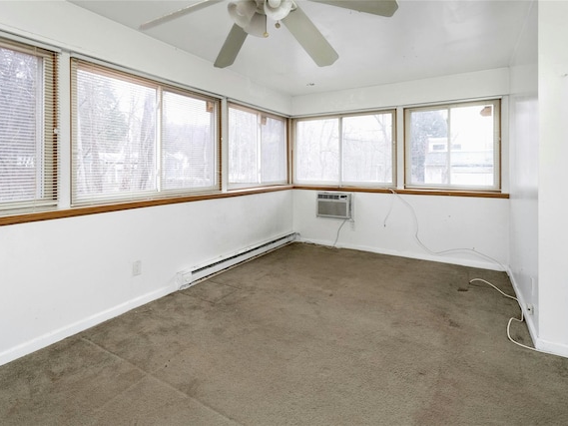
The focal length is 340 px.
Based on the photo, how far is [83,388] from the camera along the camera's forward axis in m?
1.79

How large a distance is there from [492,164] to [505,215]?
635 mm

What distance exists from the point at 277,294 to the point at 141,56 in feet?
7.97

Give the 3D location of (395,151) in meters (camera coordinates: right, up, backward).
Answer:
(1.52, 0.84, -4.68)

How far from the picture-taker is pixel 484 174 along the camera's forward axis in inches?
165

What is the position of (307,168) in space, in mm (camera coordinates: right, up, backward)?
(381, 721, -5491)

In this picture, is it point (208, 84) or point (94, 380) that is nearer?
point (94, 380)

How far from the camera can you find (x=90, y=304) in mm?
2524

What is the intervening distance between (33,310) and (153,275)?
990mm

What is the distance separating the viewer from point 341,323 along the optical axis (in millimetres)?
2622

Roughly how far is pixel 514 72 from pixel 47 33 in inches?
159

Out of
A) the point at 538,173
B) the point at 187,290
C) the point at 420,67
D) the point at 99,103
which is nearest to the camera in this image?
the point at 538,173

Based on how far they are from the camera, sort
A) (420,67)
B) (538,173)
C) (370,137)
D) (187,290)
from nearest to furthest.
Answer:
(538,173), (187,290), (420,67), (370,137)

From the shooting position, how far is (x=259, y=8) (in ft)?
5.71

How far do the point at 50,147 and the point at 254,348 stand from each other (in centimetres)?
197

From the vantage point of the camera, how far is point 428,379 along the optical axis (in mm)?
1931

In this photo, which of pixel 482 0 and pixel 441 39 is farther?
pixel 441 39

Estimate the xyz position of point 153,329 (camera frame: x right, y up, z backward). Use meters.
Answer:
(-0.96, -0.86, -2.47)

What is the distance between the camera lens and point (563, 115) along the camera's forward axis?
6.94ft

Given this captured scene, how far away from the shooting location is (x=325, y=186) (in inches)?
208

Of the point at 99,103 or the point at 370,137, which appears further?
the point at 370,137

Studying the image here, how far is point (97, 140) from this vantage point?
265cm

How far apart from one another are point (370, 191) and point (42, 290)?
3.93 m
